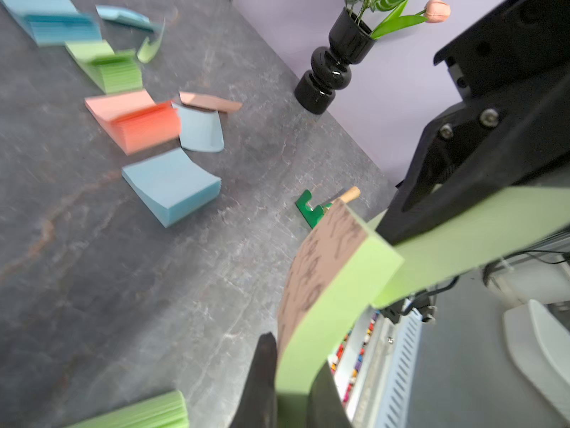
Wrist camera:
- Give me the range from the camera to the surface at (x=247, y=65). Use inches. No need to be exact.
- 21 inches
- Can you measure the surface at (x=466, y=387) to the surface at (x=247, y=65)? Use inches. No need to be exact.
- 27 inches
- What depth would a depth sensor at the camera report for the surface at (x=28, y=36)? Use inches. No need to be exact.
- 11 inches
- Find how much deeper the surface at (x=436, y=337) is than the surface at (x=183, y=188) in this image. Use inches. No need to be exact.
- 6 inches
